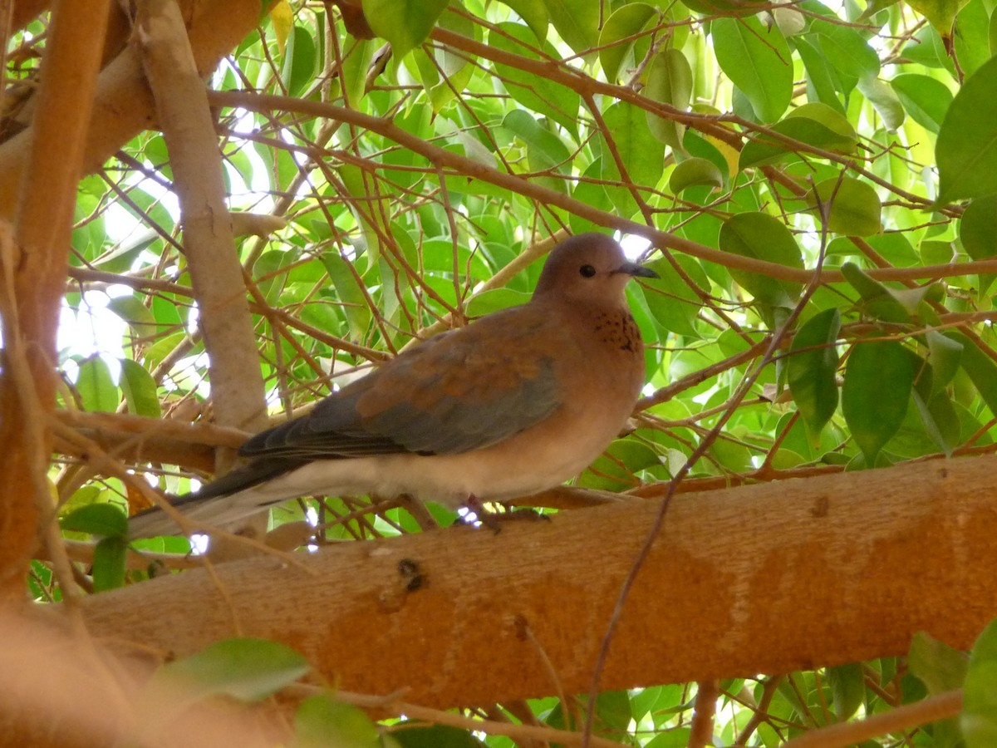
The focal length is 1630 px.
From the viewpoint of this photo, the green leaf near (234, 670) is 489 mm away.
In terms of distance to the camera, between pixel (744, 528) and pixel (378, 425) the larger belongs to pixel (378, 425).
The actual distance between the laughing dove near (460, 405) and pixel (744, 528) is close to 211 mm.
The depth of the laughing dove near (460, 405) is 811 mm.
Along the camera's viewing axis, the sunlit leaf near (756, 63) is 794 mm out.
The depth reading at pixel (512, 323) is 843 mm.
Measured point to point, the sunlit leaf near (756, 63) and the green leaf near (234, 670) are 438 mm apart.
